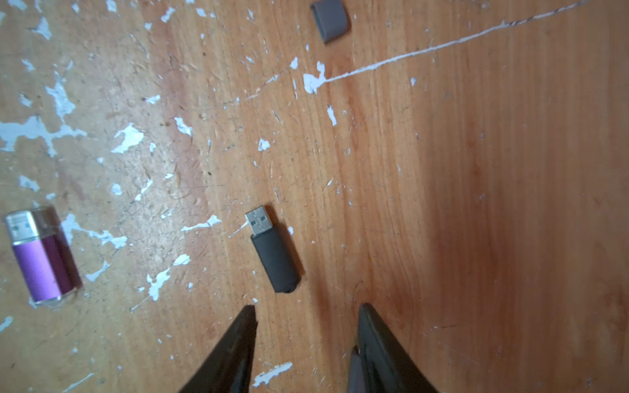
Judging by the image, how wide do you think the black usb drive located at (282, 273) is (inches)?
About 0.7 in.
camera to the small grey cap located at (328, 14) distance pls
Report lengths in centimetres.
About 12.1 cm.
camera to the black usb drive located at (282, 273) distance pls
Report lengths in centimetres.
About 13.2 cm.
